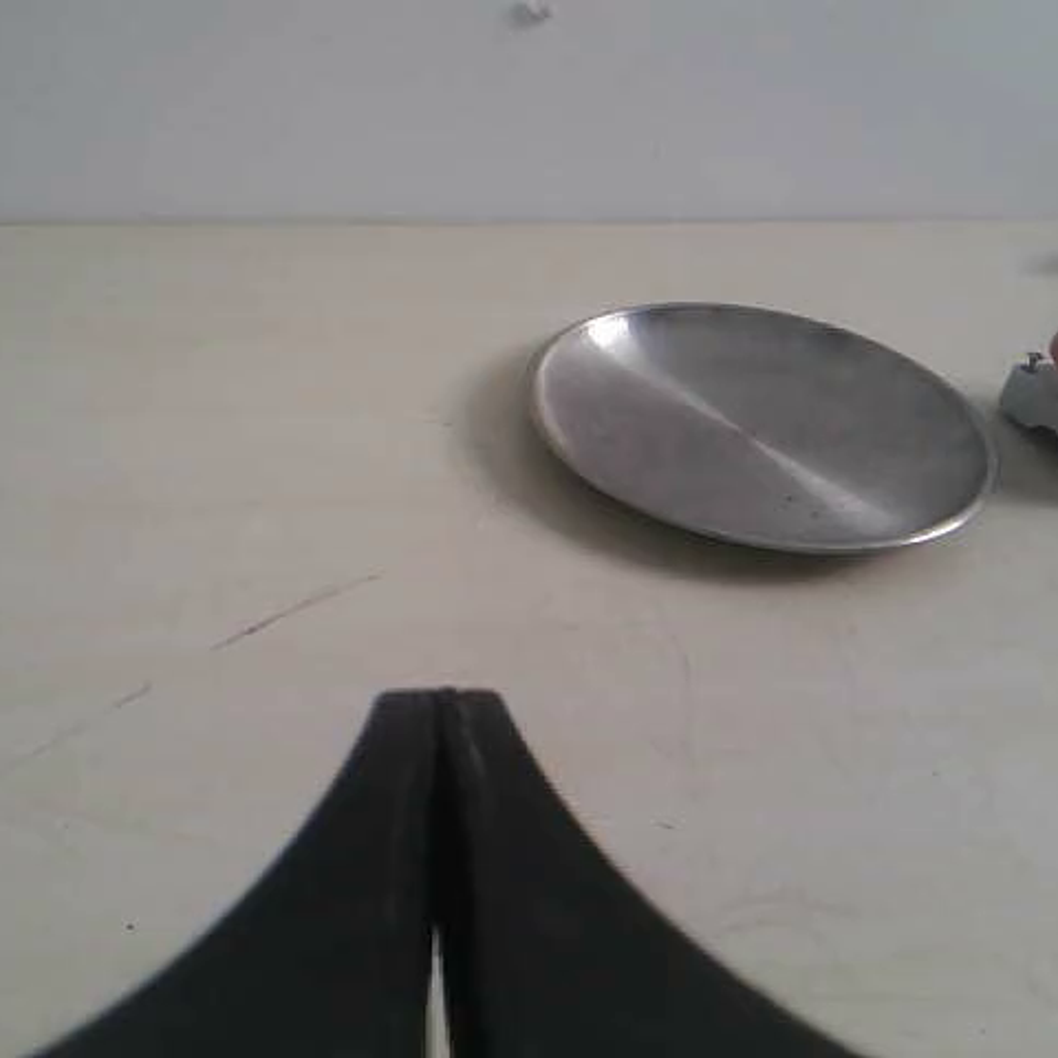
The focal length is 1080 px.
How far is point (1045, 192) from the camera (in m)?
0.72
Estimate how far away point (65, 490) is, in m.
0.43
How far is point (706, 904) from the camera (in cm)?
29.5
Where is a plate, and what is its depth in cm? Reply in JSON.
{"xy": [759, 424], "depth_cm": 49.5}
